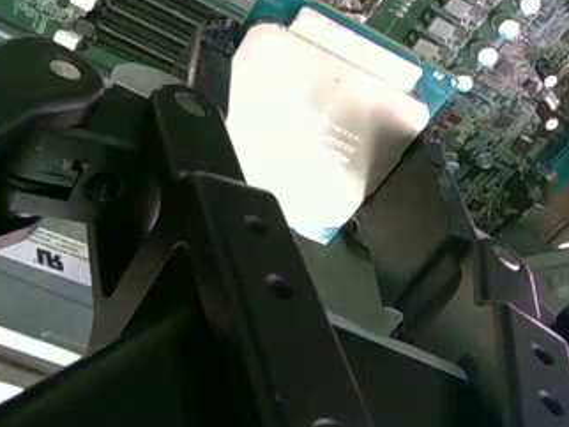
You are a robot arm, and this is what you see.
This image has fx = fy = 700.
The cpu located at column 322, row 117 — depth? 14.6cm
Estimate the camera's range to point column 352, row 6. 27.1cm
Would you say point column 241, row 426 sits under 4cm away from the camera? no
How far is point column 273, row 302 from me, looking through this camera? 7.7cm
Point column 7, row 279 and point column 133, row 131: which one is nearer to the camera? point column 133, row 131
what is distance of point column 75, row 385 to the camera 6.6cm
